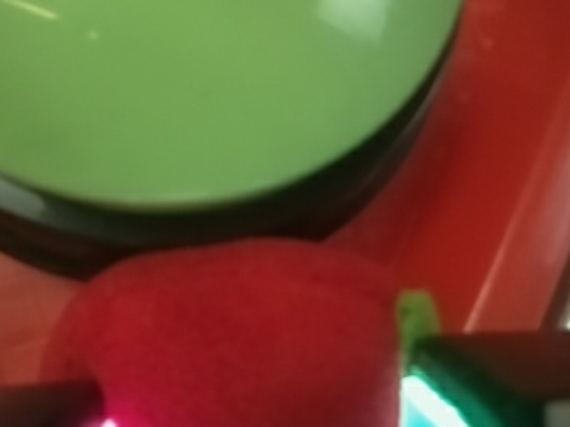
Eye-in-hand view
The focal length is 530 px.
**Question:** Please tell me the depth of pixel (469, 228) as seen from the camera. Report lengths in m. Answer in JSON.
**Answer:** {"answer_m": 0.08}

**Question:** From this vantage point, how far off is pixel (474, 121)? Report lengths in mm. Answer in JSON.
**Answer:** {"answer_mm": 93}

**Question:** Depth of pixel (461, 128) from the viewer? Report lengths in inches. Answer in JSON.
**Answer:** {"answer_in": 4}

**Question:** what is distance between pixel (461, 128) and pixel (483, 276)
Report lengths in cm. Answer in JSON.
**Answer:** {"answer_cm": 3}

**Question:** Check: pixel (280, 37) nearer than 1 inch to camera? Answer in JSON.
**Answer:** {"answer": false}

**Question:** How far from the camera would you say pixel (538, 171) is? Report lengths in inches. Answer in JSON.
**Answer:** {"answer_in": 3}

